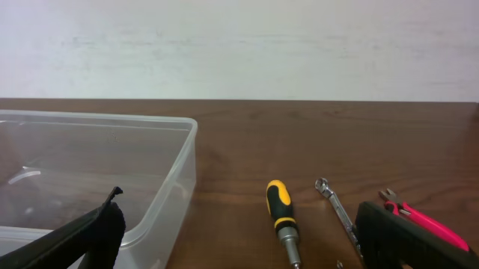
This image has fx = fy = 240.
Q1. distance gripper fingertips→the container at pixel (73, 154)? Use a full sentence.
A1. The distance separating the container at pixel (73, 154) from the fingertips is 0.331 meters.

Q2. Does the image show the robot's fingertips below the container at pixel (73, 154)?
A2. Yes.

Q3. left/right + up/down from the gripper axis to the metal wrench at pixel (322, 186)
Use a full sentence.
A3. To center the metal wrench at pixel (322, 186) on the tool axis, the gripper moves 0.117 meters right and 0.137 meters down.

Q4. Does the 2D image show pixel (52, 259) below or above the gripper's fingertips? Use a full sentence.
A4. In the 2D image, pixel (52, 259) is below the gripper's fingertips.

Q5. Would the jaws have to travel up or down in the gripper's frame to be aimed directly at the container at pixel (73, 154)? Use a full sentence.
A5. To aim directly at the container at pixel (73, 154), the end effector must shift, in its own frame, down.

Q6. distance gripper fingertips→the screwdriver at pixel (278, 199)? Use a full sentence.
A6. The distance separating the screwdriver at pixel (278, 199) from the fingertips is 0.205 meters.

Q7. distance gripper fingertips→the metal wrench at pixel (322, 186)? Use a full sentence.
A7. The distance separating the metal wrench at pixel (322, 186) from the fingertips is 0.274 meters.

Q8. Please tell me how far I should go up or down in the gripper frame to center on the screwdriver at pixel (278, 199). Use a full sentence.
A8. In the end effector's frame, the vertical correction needed to align with the screwdriver at pixel (278, 199) is 0.120 meters down.

